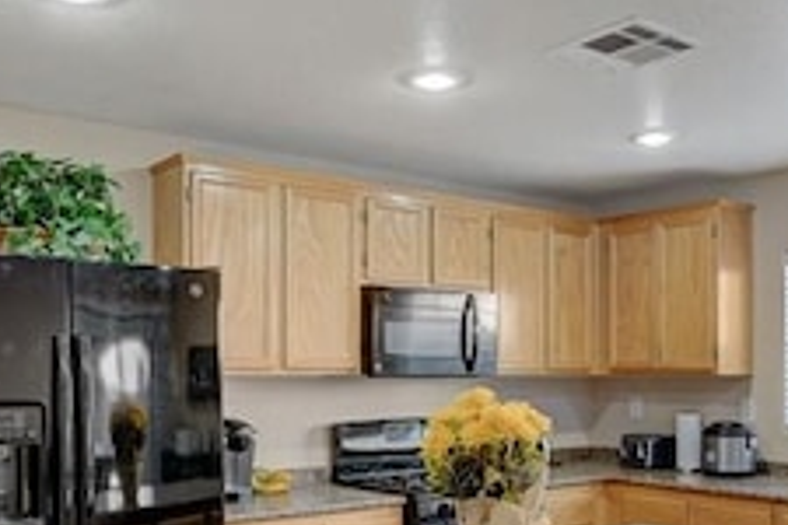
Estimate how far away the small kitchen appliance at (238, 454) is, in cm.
387.9
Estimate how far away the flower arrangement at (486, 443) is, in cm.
200.6
